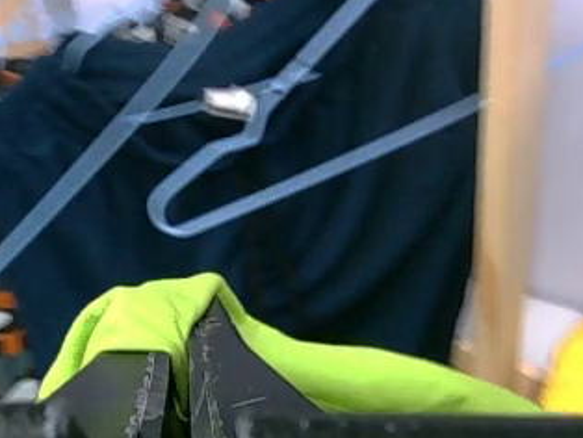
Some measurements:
How far does the camera sit from pixel <138, 195>? Answer in m.
Answer: Roughly 0.504 metres.
So how far away from us is pixel <494, 322> in this picture? Answer in m.
Answer: 0.502 metres or so.
pixel <71, 90> further from lens than pixel <290, 253>
Answer: No
What's the range from the camera to pixel <56, 101>? Answer in m.
Answer: Roughly 0.461 metres.
What is the depth value of pixel <517, 338>? Answer in m.
Answer: That's 0.540 metres.
How far is pixel <494, 322> located from pixel <56, 101>? Answer in m.
Answer: roughly 0.337 metres
Let me know the depth of pixel <82, 292>. Answer in m.
Answer: It's about 0.507 metres away.
